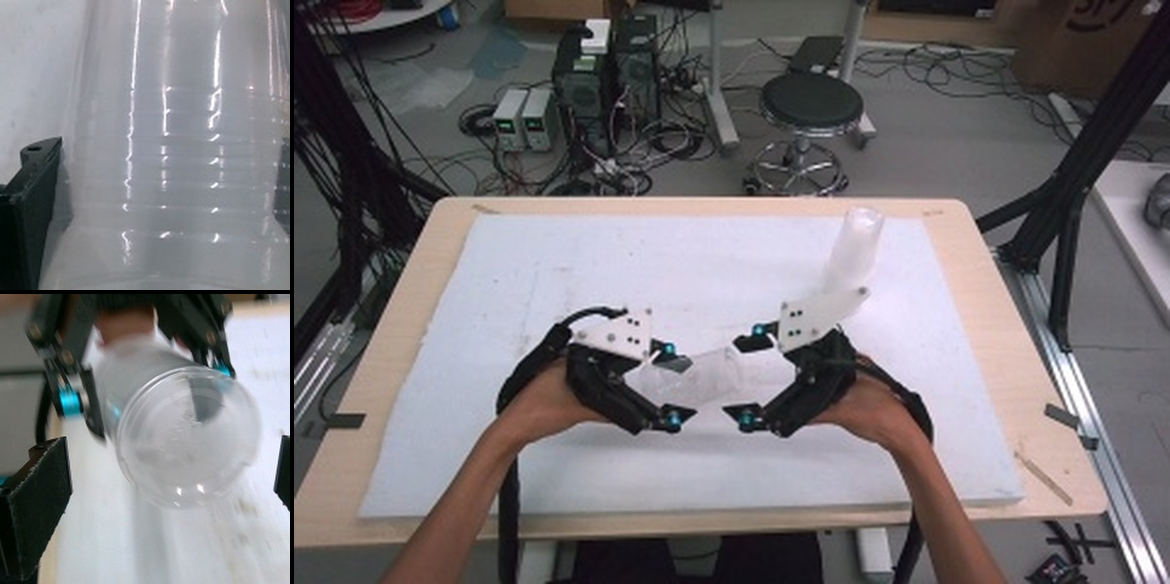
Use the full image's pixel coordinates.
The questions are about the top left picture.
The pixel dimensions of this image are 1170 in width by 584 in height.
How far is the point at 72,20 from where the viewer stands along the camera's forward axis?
13.69 inches

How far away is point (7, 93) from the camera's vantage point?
28.8 cm

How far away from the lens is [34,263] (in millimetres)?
80

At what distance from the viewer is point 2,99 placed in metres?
0.28

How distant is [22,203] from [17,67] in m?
0.26

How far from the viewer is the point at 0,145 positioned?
0.26 meters

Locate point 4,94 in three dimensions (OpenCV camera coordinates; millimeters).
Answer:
(-111, -40, 287)

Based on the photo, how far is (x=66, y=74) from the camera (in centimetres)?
30.4

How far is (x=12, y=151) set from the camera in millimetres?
254

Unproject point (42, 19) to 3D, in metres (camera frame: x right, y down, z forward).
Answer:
(-0.097, -0.119, 0.348)

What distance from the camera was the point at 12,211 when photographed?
0.07m
